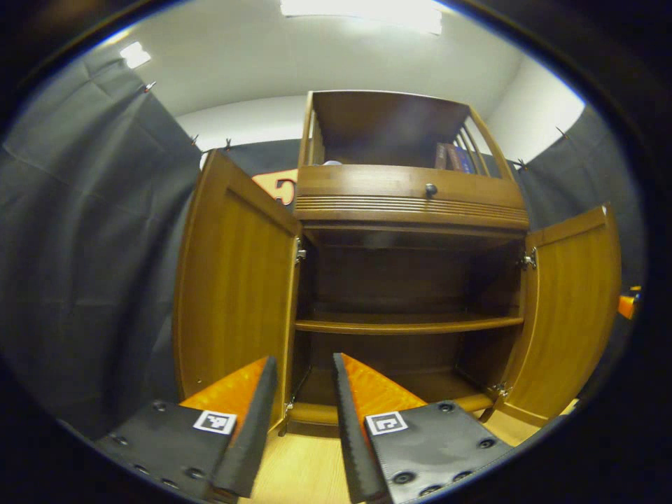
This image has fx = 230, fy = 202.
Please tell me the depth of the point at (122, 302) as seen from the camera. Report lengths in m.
About 0.544 metres.
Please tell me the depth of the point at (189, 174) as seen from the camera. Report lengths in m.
About 1.002 metres.
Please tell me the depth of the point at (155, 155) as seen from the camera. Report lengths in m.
About 0.688 metres.
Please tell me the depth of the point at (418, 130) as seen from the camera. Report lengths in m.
About 0.771 metres.
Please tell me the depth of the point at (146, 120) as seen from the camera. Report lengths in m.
About 0.550 metres.
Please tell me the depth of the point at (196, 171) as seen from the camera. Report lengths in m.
About 1.074 metres.
